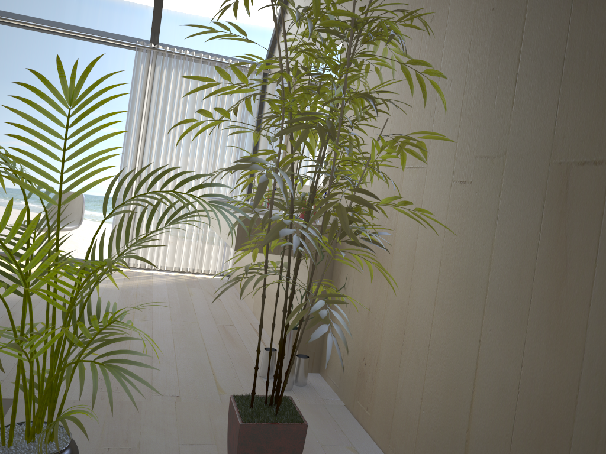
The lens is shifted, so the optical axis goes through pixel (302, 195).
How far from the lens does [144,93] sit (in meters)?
4.80

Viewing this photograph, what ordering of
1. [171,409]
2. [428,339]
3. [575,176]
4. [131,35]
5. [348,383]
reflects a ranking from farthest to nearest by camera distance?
1. [131,35]
2. [348,383]
3. [171,409]
4. [428,339]
5. [575,176]

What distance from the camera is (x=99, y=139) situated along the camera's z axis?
1291 mm

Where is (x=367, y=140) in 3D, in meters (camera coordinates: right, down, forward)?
(0.31, -0.26, 2.52)

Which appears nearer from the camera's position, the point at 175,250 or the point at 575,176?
the point at 575,176

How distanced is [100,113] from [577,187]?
14.7 m

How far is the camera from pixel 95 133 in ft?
47.2

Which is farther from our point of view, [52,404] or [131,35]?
[131,35]

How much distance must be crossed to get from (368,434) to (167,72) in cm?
381

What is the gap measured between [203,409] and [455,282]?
1163 mm

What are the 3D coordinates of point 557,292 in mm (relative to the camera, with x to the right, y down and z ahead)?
(613, 233, 1260)

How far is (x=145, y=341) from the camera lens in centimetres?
288

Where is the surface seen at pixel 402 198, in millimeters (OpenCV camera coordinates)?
(398, 13, 2102)

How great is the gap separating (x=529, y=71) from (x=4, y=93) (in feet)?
48.3

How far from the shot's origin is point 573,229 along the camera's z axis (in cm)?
124

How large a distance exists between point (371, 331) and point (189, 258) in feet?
10.1

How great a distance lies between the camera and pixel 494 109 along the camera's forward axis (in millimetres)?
1594

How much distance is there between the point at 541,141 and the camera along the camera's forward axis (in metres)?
1.38

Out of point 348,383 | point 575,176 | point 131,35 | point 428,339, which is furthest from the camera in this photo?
point 131,35

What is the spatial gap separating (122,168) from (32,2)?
1133 centimetres

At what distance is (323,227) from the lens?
4.67 ft

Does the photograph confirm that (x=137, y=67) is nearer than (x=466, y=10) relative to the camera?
No

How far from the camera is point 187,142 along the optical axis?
4.95m
